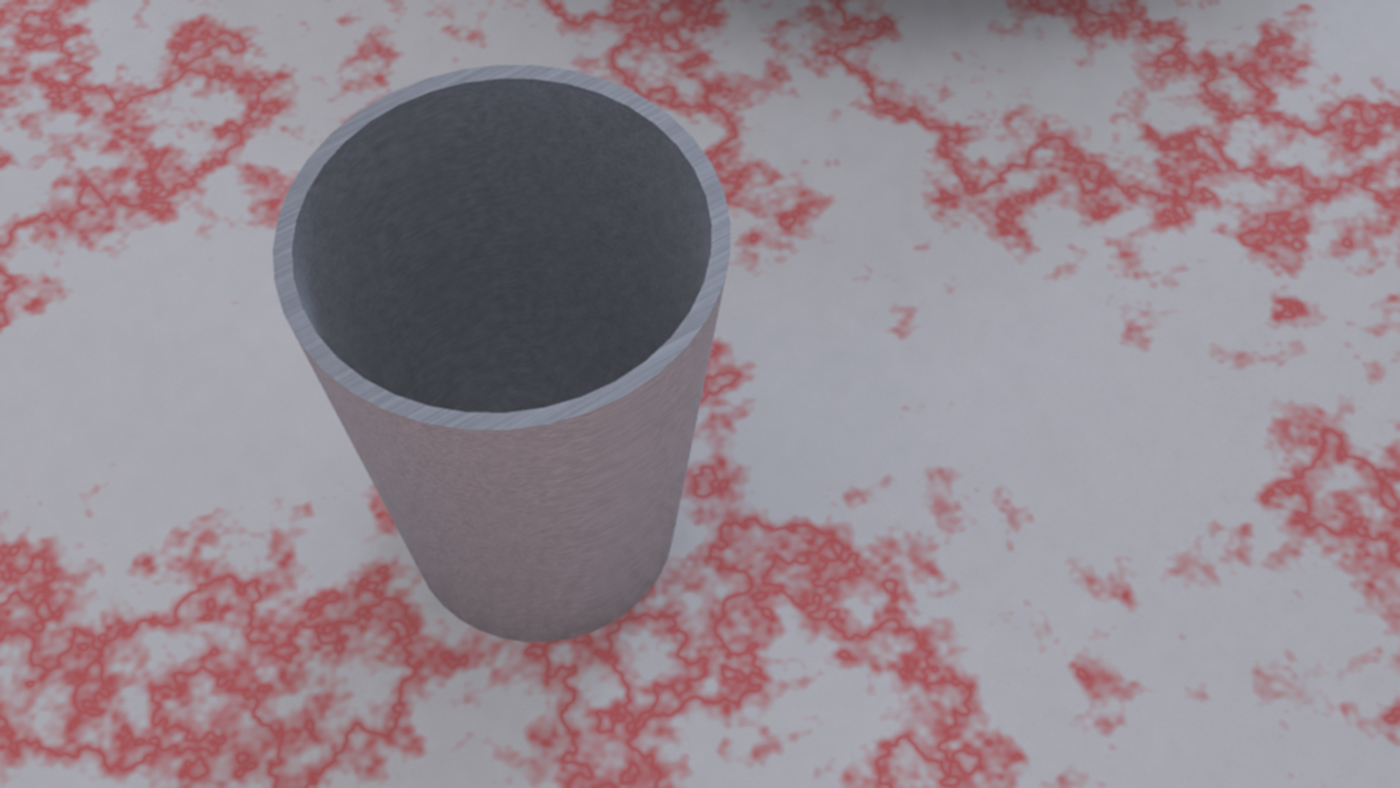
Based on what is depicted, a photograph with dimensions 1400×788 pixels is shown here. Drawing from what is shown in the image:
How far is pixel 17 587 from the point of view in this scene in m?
0.41

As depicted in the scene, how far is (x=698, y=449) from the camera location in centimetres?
42.4

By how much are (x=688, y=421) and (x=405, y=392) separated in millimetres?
64

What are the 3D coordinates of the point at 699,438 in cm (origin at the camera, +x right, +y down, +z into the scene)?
(0.0, 0.9, 42.6)

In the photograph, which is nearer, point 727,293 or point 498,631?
point 498,631

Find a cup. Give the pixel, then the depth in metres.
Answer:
(514, 307), 0.399 metres

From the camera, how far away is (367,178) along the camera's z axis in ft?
1.18

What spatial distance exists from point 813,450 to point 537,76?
0.10 m

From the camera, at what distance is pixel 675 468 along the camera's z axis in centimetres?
36.8

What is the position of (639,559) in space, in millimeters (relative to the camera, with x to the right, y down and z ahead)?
(-11, 30, 386)

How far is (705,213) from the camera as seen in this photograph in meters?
0.34

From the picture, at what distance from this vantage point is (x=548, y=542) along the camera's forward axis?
14.15 inches

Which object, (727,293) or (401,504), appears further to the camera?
(727,293)

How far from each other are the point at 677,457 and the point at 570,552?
24 millimetres

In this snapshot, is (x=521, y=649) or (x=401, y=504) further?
(x=521, y=649)

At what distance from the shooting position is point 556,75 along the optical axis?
35.7 centimetres

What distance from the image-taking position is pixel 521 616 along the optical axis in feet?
1.28

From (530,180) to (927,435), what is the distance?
10.1 cm
